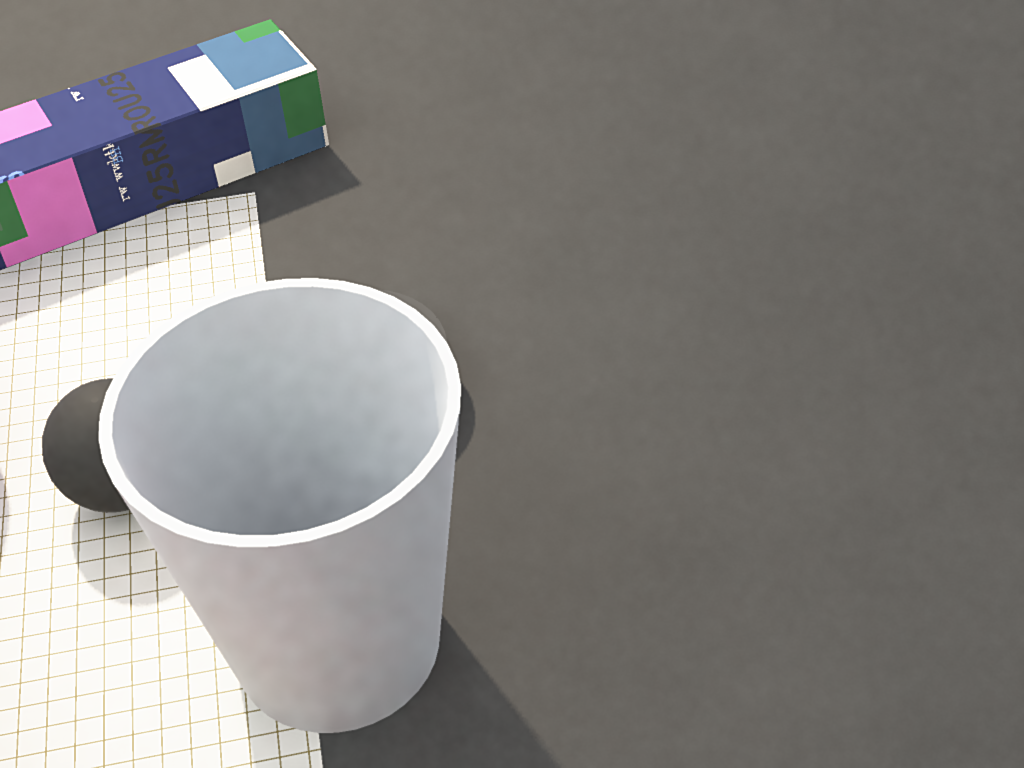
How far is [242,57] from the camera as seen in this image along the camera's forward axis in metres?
0.555

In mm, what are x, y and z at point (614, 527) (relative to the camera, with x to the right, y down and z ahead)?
(32, 45, 437)

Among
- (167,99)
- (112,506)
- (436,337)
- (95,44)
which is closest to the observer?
(436,337)

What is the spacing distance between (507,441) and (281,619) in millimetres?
146

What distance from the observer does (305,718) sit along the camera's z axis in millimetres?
383

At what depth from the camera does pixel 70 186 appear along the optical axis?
0.523 m

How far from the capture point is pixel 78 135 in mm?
523

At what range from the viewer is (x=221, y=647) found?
1.202 feet

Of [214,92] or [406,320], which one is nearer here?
[406,320]

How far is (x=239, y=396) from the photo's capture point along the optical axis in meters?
0.378

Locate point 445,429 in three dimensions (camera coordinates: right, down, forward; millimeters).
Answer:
(-16, 11, 325)

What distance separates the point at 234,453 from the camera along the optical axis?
15.21 inches

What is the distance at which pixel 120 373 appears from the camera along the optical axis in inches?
13.45

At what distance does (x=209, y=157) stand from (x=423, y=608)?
0.256m

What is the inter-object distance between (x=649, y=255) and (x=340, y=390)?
0.180m

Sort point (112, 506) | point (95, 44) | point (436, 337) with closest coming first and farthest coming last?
point (436, 337), point (112, 506), point (95, 44)

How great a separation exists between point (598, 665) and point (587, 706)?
0.014m

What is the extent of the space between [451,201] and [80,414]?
187mm

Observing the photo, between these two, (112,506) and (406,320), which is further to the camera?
(112,506)

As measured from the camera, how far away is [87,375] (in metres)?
0.490

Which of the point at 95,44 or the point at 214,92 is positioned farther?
the point at 95,44

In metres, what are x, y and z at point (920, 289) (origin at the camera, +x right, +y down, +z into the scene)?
(0.150, -0.035, 0.506)

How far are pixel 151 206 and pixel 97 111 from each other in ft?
0.136
